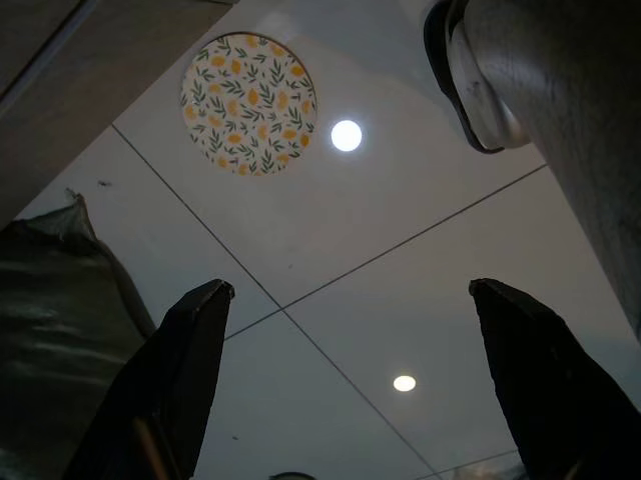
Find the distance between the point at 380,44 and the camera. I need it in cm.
54.5cm
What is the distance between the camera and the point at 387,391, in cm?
85.3cm
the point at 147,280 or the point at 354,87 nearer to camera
the point at 354,87
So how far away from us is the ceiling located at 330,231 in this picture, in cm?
68.5cm
